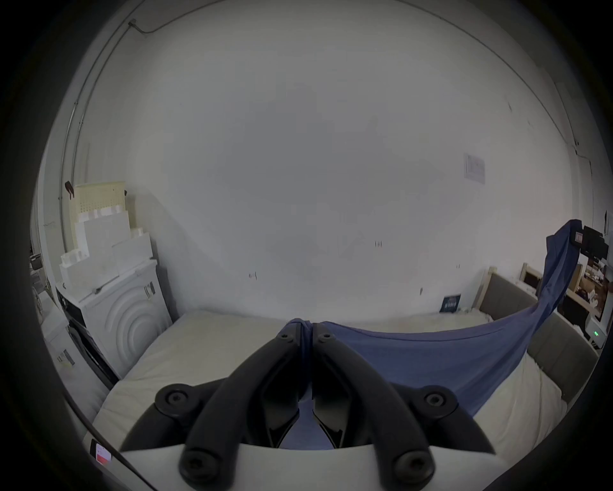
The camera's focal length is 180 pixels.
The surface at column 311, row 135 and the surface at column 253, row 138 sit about 28.5 cm from each other.
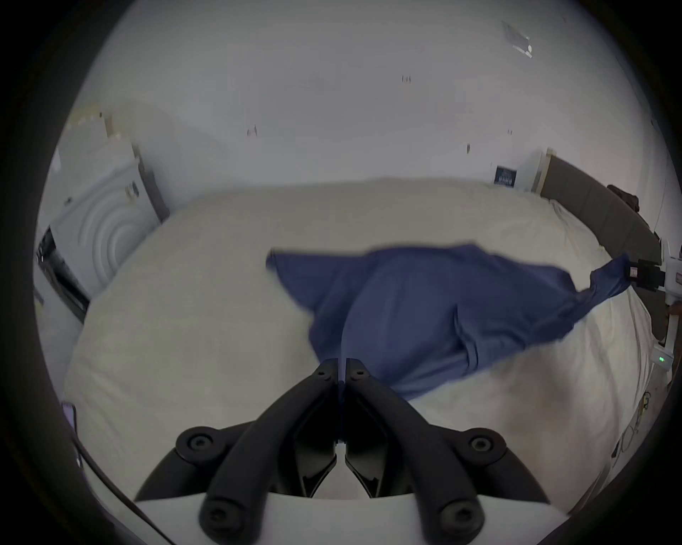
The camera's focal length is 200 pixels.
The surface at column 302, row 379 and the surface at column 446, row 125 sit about 104.3 cm from each other.
